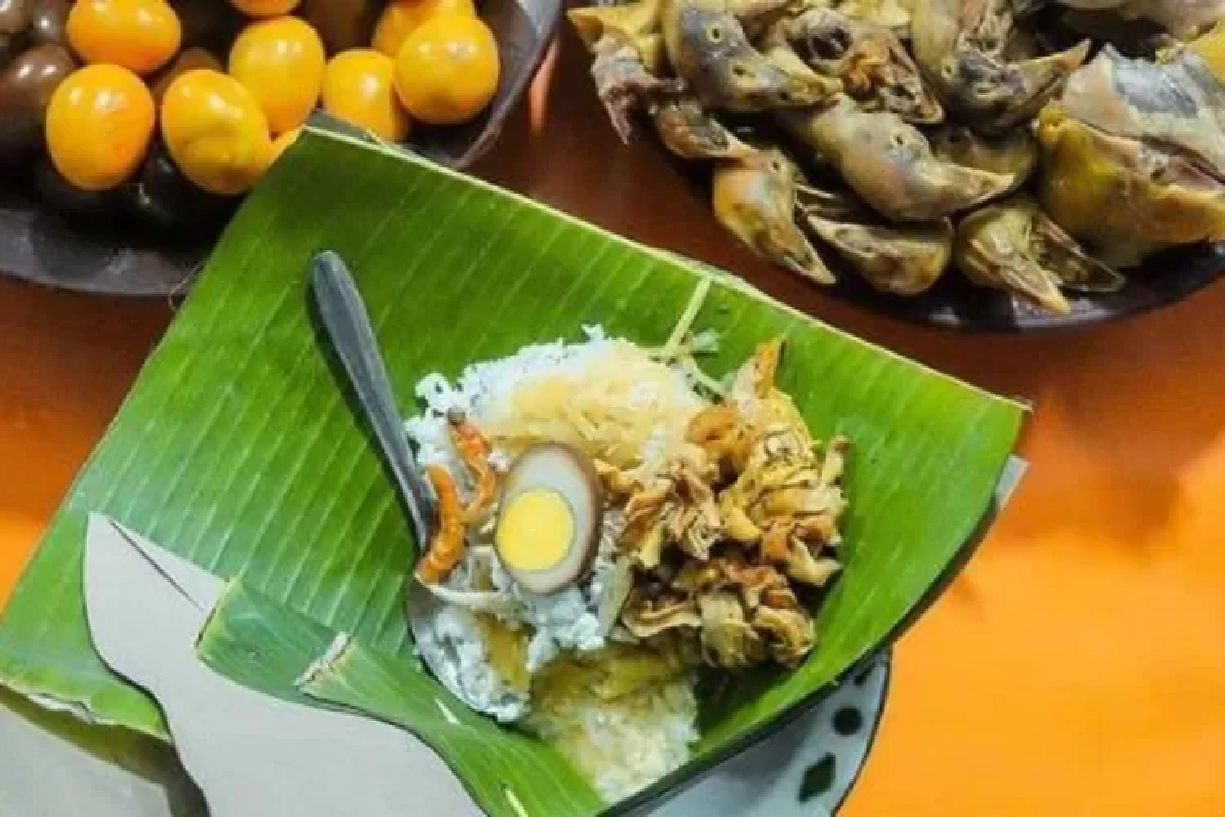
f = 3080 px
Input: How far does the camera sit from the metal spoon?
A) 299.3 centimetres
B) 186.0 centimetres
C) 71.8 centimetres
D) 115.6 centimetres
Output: D) 115.6 centimetres
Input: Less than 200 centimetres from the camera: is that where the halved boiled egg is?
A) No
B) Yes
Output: B) Yes
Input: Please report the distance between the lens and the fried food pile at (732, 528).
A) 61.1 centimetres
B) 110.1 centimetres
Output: B) 110.1 centimetres
